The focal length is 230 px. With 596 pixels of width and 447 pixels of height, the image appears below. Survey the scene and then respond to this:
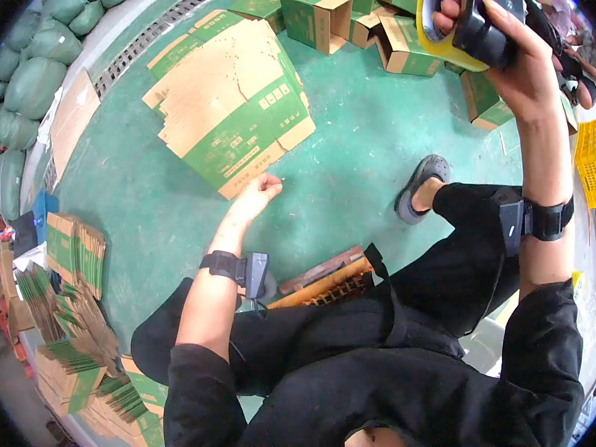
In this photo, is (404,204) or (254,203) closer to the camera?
(254,203)

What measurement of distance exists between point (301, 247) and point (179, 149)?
0.444 meters

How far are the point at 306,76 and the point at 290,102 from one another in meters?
0.216

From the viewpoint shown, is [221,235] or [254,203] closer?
[221,235]

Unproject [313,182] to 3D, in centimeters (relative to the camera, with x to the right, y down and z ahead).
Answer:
(4.5, -12.4, 67.6)

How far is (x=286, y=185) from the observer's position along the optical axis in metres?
0.680

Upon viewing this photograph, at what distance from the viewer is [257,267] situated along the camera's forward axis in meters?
0.324

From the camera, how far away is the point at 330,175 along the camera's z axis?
0.670m

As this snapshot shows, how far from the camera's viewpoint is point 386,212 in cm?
66.1

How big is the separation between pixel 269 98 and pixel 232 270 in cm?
46.0

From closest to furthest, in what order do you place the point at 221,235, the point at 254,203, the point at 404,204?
the point at 221,235 < the point at 254,203 < the point at 404,204

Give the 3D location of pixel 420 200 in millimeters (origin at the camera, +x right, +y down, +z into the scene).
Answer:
(327, -63, 551)

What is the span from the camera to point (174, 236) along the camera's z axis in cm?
72.2

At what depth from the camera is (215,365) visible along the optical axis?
8.51 inches

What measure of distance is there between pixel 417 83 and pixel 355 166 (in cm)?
45.8

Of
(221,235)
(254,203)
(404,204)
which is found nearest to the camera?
(221,235)

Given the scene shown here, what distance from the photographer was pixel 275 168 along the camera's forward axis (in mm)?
682

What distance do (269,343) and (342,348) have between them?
5.04 inches

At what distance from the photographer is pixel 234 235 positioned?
0.323 metres

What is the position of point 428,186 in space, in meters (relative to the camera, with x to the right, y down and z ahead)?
(0.346, -0.099, 0.531)

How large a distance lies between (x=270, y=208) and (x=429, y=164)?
19.96 inches

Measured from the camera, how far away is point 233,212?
1.114ft
